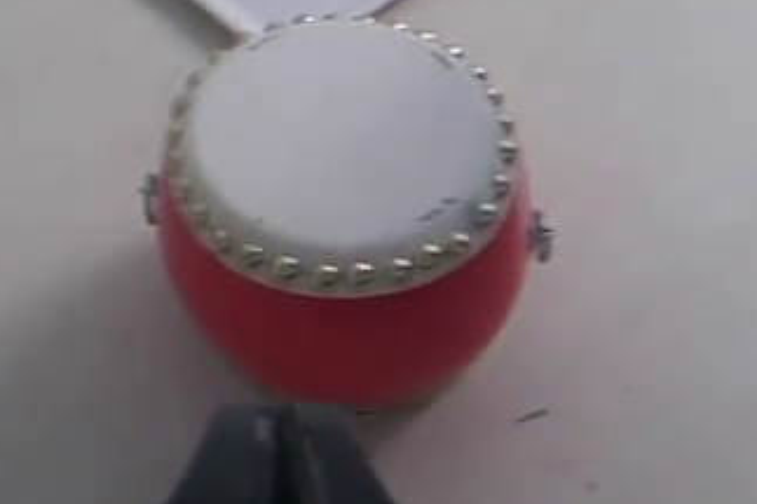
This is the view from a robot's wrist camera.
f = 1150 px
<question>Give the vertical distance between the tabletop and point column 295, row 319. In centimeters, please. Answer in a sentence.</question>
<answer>Its height is 8.0 centimetres.</answer>
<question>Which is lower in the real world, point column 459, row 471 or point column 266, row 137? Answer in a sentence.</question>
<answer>Point column 459, row 471 is lower.</answer>
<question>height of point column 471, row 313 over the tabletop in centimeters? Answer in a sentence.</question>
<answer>It's 6.8 centimetres up.</answer>
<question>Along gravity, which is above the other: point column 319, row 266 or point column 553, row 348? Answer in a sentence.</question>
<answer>Point column 319, row 266 is higher.</answer>
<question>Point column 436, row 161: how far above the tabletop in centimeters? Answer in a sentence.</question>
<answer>Its height is 10.7 centimetres.</answer>
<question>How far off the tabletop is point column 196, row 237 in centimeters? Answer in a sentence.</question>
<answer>It's 9.2 centimetres up.</answer>
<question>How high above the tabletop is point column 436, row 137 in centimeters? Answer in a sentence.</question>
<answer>Its height is 10.7 centimetres.</answer>
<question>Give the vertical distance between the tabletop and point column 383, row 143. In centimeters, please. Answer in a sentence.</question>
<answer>Its height is 10.7 centimetres.</answer>
